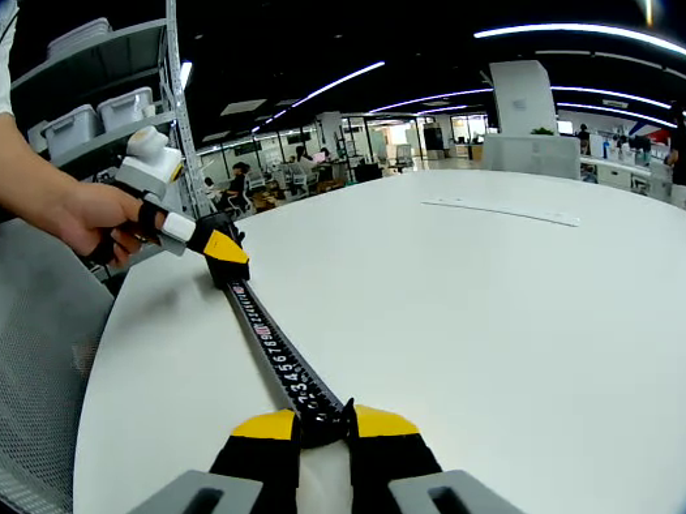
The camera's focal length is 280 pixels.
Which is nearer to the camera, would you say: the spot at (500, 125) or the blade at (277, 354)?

the blade at (277, 354)

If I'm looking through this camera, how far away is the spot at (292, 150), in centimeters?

about 544.2 centimeters

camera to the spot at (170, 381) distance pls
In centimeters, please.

about 15.8 centimeters

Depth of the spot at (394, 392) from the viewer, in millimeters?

about 132 millimeters

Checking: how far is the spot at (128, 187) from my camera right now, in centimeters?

about 22.5 centimeters

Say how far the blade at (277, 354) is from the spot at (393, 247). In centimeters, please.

about 21.1 centimeters

